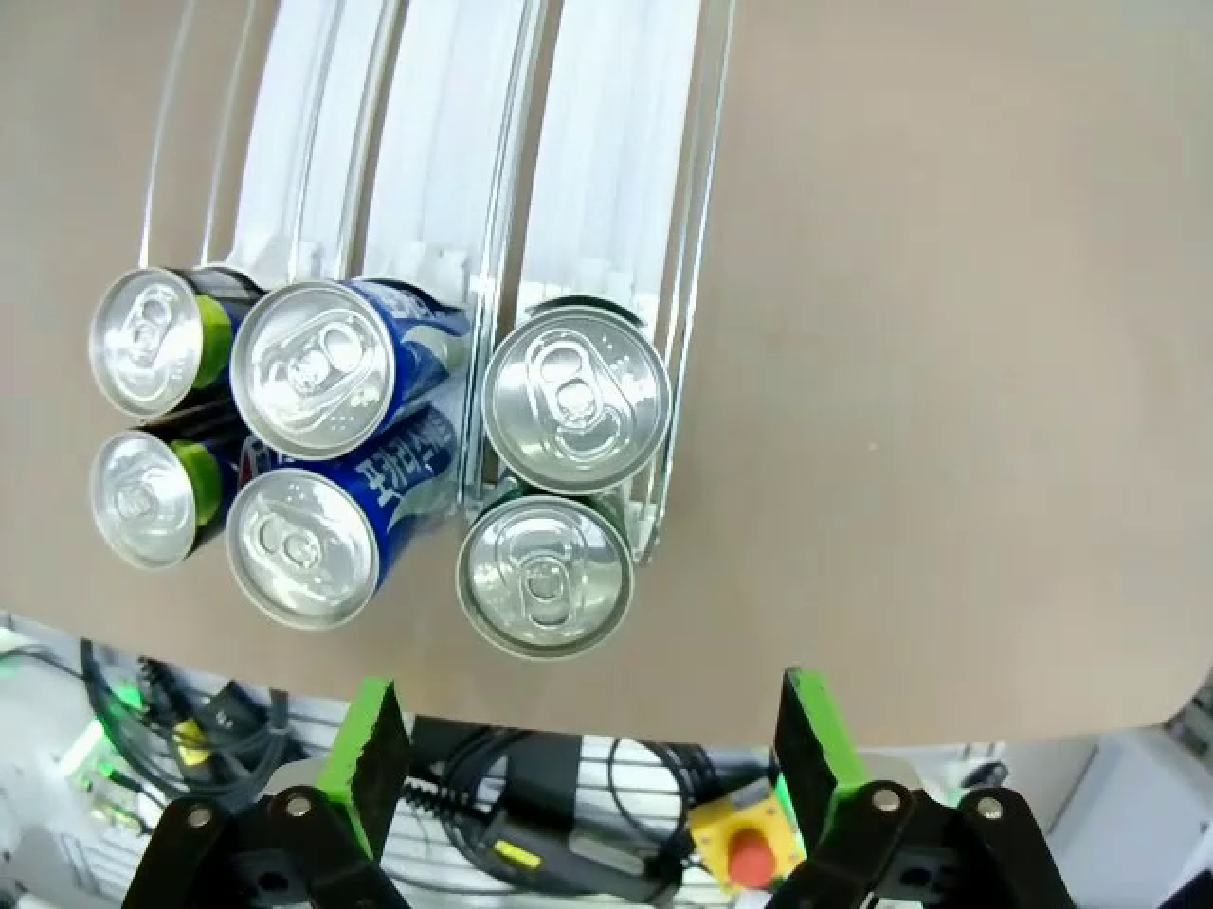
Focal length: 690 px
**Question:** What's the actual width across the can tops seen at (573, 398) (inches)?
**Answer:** 2.0 in

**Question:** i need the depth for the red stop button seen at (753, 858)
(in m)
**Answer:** 0.453 m

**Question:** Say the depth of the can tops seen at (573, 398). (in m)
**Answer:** 0.184 m

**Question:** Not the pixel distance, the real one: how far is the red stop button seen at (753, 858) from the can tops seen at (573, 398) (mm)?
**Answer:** 427 mm

